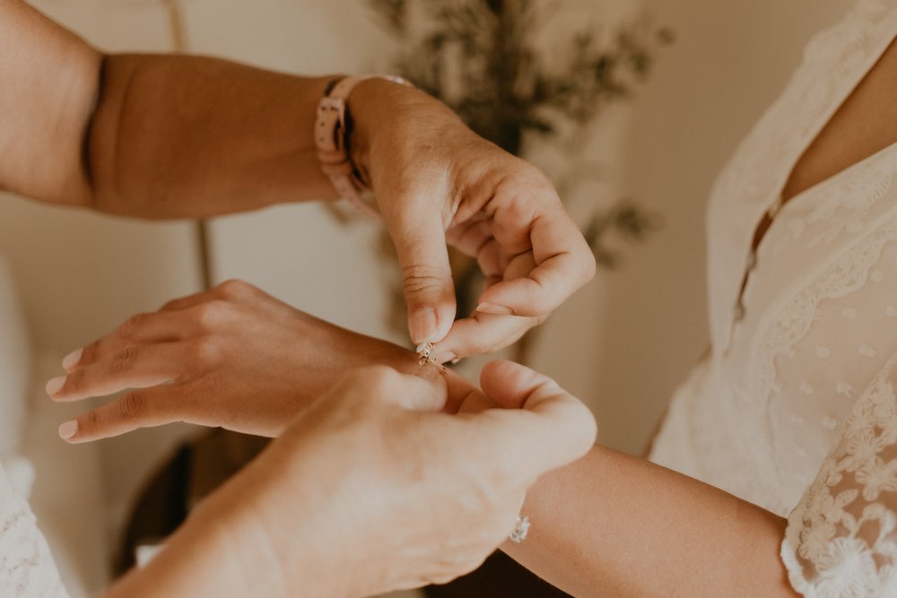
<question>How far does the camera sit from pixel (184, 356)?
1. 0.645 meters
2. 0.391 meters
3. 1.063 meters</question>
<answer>2. 0.391 meters</answer>
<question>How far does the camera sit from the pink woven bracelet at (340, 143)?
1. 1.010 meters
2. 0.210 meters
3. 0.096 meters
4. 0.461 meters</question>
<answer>4. 0.461 meters</answer>
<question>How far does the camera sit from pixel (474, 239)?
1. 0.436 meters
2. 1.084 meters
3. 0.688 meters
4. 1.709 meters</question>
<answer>1. 0.436 meters</answer>
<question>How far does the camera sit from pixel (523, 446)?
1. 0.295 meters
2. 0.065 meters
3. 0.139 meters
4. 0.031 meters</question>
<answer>1. 0.295 meters</answer>
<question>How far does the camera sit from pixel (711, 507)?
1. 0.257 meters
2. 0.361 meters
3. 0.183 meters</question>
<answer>2. 0.361 meters</answer>
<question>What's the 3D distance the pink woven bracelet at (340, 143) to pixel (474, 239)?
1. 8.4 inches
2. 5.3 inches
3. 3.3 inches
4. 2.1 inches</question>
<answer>3. 3.3 inches</answer>
